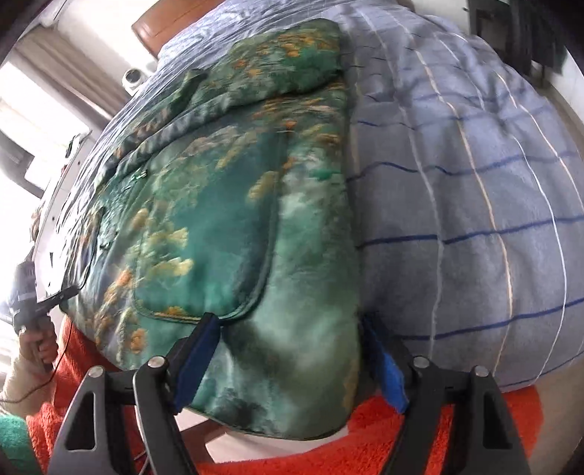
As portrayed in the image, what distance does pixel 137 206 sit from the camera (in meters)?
0.21

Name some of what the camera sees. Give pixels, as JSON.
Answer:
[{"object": "orange rug", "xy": [329, 450]}, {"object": "wooden headboard", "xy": [172, 17]}]

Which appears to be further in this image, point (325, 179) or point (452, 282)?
point (325, 179)

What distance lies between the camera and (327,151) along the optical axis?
132mm

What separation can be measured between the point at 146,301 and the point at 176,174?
0.12 meters

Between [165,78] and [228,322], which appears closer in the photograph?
[228,322]

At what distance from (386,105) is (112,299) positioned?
12.61 inches

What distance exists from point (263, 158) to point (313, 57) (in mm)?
165

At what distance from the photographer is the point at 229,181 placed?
0.15 metres

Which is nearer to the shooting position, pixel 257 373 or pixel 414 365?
pixel 414 365

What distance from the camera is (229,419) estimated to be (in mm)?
87

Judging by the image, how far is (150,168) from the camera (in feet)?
0.78

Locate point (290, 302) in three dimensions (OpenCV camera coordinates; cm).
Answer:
(-0.1, 2.9, 9.9)

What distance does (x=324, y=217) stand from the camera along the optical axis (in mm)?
110

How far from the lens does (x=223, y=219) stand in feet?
0.44

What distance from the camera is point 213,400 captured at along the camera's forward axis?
0.10m

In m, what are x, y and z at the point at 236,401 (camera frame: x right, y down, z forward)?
(-0.028, 0.082, 0.091)

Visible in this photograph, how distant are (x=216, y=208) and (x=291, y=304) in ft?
0.27
